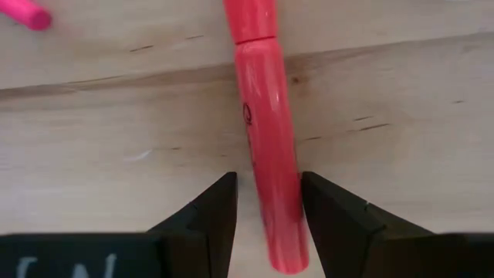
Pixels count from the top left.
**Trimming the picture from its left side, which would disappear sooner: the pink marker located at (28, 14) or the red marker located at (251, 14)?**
the pink marker

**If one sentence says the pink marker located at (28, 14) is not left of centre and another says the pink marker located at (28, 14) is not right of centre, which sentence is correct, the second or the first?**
the second

